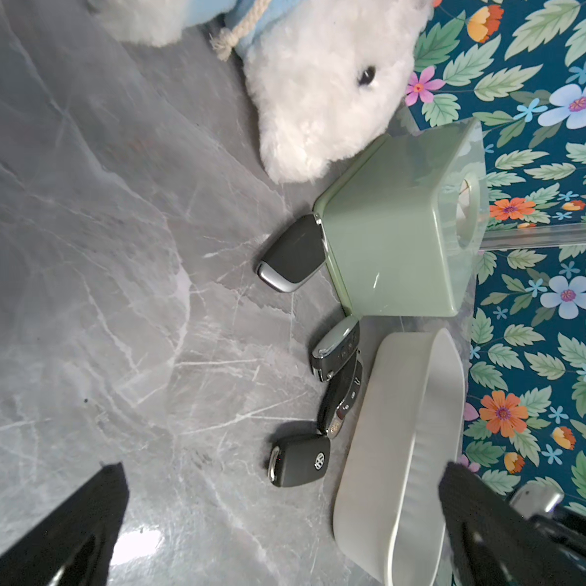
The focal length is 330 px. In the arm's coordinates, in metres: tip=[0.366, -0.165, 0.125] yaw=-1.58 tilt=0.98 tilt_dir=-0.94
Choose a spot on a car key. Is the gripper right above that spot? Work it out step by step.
Car key: at (301, 452)
Going straight down, the gripper lands at: (123, 410)
Offset right in the image ≈ 0.127 m
Offset up in the image ≈ -0.056 m
Image right, in the arm's axes = (cos(yaw), sin(yaw)) = (cos(-1.58), sin(-1.58)) = (-0.009, -1.000)
Image up, in the arm's axes = (-sin(yaw), cos(yaw)) = (1.000, -0.009)
Move = offset right * image right + offset up * image up = 0.127 * (-0.009, -1.000) + (-0.056) * (1.000, -0.009) = (-0.057, -0.126) m
Goal = tip + move = (0.366, -0.165) + (-0.057, -0.126) = (0.309, -0.291) m
Length of the move = sqrt((-0.057)^2 + (-0.126)^2) = 0.138 m
Lined up (within 0.02 m)? 0.138 >= 0.02, so no
